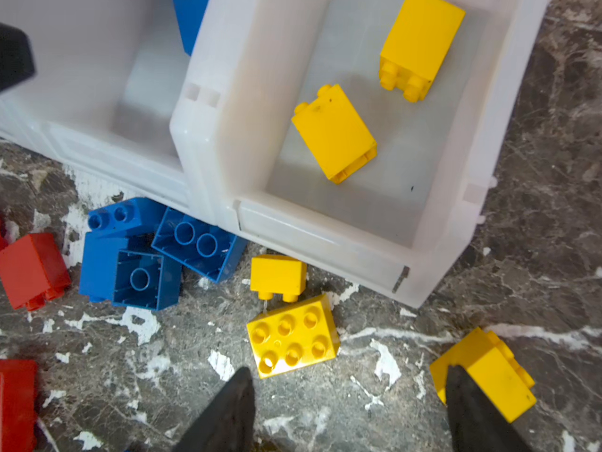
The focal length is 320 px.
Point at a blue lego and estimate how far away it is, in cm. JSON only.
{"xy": [207, 248], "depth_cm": 19.5}
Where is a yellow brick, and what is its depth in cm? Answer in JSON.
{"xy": [295, 341], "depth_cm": 18.6}
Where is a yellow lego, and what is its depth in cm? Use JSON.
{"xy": [421, 36], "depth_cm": 16.8}
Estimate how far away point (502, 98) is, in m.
0.120
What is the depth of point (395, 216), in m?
0.198
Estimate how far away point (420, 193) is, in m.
0.197
